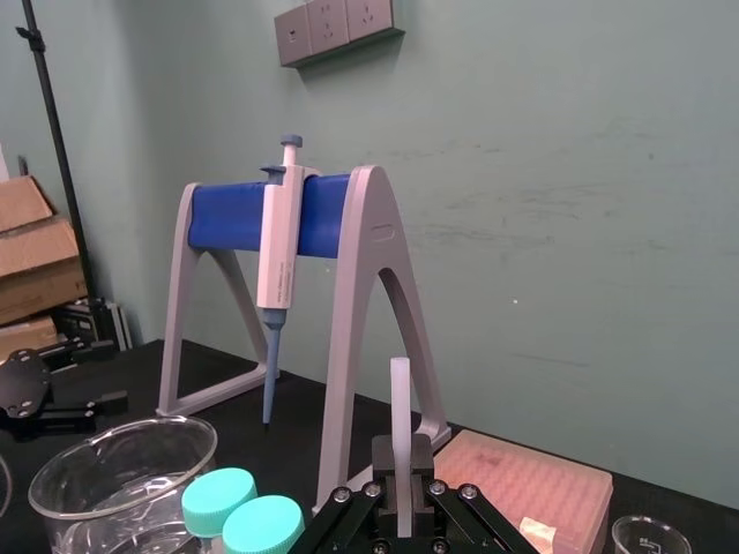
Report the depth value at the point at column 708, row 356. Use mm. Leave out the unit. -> 563
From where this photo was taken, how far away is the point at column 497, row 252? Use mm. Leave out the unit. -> 702
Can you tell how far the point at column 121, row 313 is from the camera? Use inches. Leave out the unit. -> 61
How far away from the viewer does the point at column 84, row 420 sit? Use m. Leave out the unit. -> 0.35
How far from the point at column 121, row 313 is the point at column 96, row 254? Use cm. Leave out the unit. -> 26
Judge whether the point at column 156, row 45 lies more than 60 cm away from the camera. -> yes
